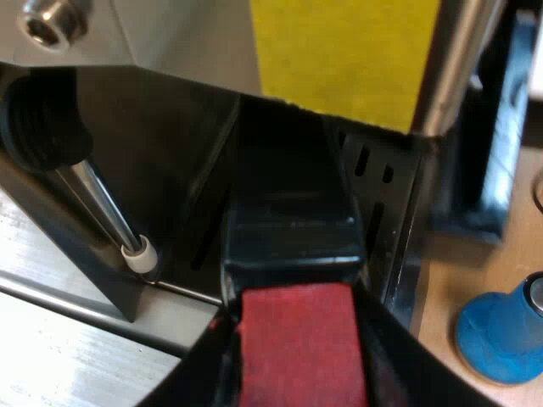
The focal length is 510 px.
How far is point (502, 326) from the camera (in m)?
0.257
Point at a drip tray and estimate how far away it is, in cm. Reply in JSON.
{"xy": [51, 288], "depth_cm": 25.3}
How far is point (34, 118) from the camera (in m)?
0.140
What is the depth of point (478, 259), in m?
0.315
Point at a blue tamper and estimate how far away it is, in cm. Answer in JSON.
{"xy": [501, 336], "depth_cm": 26.2}
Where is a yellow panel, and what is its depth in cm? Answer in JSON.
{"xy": [339, 51], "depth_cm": 7.3}
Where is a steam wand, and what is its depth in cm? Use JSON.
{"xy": [113, 209], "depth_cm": 19.1}
